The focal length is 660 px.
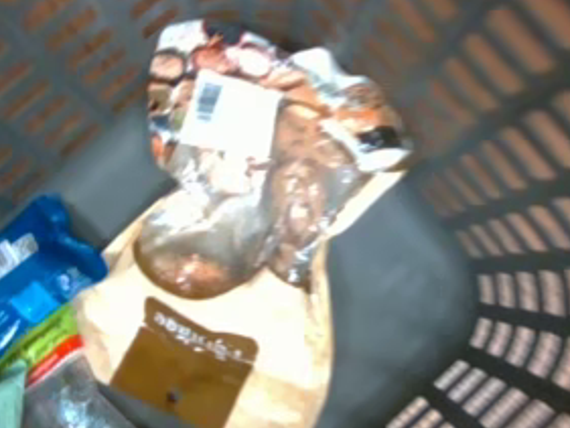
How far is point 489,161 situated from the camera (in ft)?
0.910

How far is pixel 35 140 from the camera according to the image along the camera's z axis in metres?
0.334

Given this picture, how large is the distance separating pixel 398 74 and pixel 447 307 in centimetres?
15.4

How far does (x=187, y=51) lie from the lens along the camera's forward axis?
0.345 m

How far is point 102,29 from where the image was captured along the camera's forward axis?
29.4cm

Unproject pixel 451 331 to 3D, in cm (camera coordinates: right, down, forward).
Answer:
(9.8, 6.9, 38.1)

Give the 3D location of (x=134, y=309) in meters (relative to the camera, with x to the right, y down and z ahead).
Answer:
(-0.083, 0.053, 0.368)

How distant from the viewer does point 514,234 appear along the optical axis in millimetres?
296

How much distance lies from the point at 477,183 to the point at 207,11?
0.518ft

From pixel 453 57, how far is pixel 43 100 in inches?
7.20

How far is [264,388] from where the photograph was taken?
363mm

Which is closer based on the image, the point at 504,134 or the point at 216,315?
the point at 504,134

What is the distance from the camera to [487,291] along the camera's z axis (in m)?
0.354

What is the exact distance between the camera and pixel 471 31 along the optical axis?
229 mm

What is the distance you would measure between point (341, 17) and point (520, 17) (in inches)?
4.67

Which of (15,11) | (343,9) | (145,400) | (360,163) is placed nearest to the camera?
(15,11)

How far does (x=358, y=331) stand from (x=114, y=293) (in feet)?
0.468

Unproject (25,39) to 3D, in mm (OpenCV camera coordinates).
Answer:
(-100, -67, 262)

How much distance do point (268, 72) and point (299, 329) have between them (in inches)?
5.48

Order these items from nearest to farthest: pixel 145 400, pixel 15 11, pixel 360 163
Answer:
pixel 15 11 → pixel 360 163 → pixel 145 400

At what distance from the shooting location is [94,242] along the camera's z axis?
388 mm

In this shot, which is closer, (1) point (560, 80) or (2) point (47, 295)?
(1) point (560, 80)

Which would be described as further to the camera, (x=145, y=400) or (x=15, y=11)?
(x=145, y=400)
